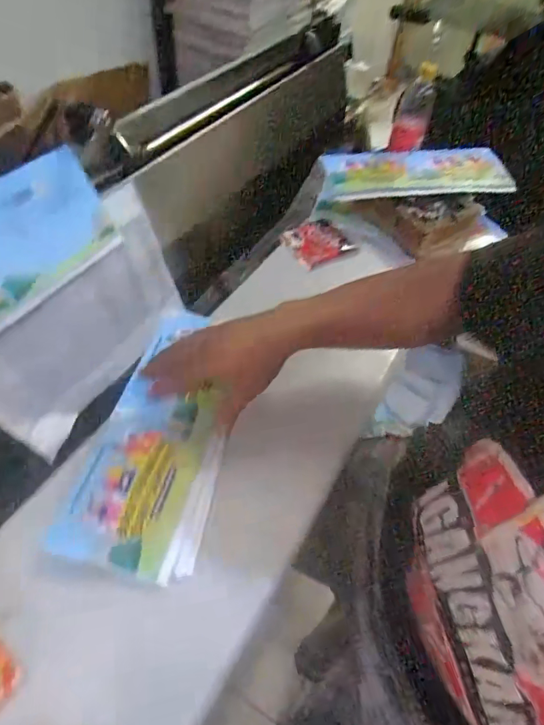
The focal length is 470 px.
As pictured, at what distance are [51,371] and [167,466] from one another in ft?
0.65

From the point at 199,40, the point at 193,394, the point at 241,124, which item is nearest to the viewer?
the point at 193,394

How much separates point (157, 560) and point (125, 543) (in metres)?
0.03

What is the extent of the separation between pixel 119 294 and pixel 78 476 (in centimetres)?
25.8

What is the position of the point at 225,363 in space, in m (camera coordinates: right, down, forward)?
(-0.052, 0.001, 0.520)

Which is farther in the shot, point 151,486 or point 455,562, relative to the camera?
point 151,486

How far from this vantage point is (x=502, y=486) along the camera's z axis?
0.30 m

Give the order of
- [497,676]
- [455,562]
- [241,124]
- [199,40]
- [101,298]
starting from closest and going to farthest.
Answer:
[497,676], [455,562], [101,298], [241,124], [199,40]

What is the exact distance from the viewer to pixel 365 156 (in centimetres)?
76.5

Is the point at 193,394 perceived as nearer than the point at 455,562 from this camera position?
No

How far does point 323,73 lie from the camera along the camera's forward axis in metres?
0.90

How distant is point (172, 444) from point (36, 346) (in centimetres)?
19.7

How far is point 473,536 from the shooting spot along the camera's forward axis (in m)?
0.34

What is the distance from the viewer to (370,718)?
0.47 metres

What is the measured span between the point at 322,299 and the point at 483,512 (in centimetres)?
27.1

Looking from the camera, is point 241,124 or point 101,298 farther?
point 241,124

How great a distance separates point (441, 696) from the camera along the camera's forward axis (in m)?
0.47

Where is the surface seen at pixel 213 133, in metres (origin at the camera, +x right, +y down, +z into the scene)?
(-0.086, -0.339, 0.695)

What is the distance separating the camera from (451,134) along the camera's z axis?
2.691ft

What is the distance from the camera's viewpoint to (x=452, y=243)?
76.9cm

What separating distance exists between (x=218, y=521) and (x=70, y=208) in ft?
1.25

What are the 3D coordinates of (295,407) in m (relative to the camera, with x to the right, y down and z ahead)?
(0.031, 0.060, 0.625)

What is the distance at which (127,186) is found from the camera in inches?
22.90
